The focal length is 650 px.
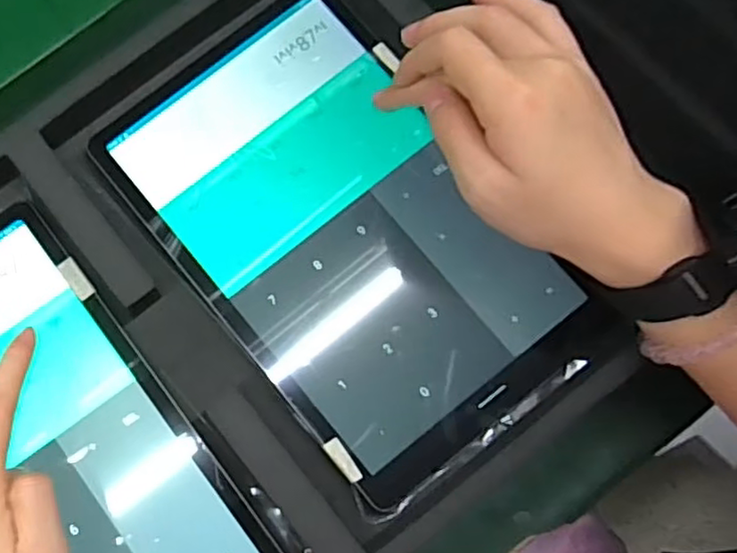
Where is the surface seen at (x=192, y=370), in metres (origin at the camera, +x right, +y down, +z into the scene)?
(-0.094, 0.050, 0.331)

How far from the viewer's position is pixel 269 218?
1.166ft

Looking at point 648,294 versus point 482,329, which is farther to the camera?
point 482,329

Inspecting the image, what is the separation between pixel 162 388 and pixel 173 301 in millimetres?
47

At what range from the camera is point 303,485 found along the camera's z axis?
30.6cm

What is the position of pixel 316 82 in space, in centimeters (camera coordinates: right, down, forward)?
(-3.3, -10.6, 38.3)

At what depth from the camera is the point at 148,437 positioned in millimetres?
313

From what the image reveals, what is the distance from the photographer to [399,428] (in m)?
0.340

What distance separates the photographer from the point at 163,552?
30.0 centimetres

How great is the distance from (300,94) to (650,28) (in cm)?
17.8

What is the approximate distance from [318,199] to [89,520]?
0.207 m

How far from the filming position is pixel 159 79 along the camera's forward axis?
367mm

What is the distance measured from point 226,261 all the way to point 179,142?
0.075m

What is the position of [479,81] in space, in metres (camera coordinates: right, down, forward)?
(0.041, -0.077, 0.297)

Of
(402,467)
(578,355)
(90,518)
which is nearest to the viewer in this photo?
(90,518)

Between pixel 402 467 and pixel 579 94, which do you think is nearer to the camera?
pixel 579 94

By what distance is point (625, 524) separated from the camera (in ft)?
3.908

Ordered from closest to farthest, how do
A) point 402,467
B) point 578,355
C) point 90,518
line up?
point 90,518 → point 402,467 → point 578,355

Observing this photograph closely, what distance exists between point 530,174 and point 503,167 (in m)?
0.011

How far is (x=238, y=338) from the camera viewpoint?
336 mm

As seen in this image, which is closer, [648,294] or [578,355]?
[648,294]

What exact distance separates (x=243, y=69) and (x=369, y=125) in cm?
7.8

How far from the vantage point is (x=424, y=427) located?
0.342 m
